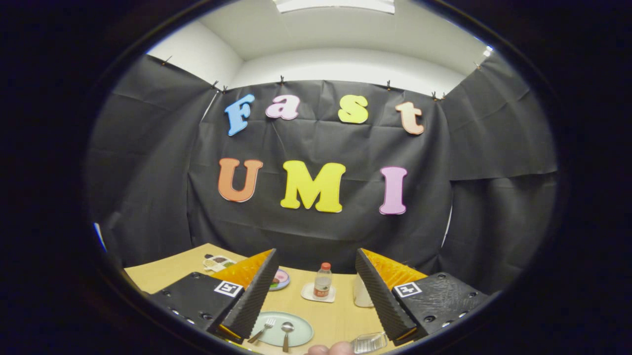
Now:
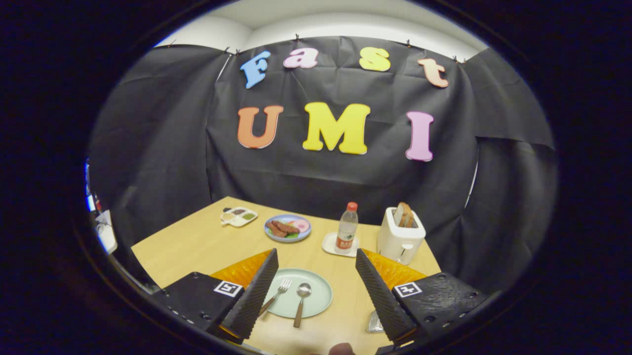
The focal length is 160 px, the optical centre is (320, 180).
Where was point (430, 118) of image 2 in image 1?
[404, 172]
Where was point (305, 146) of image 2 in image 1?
[283, 204]
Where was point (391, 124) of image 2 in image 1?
[366, 181]
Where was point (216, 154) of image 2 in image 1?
[197, 200]
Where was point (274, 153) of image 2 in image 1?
[253, 208]
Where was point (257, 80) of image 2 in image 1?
[240, 128]
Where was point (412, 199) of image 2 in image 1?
[387, 248]
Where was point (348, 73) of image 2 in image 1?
[326, 126]
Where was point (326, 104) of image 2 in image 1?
[303, 162]
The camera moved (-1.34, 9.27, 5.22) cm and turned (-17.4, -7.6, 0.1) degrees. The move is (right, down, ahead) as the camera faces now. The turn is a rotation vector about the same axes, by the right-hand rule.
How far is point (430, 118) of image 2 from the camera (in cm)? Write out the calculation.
Same point in image 1: (404, 172)
Lens distortion: too large to triangulate
Estimated depth: about 65.9 cm
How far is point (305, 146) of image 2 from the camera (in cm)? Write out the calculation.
Same point in image 1: (283, 204)
Lens distortion: too large to triangulate
Estimated depth: about 85.0 cm
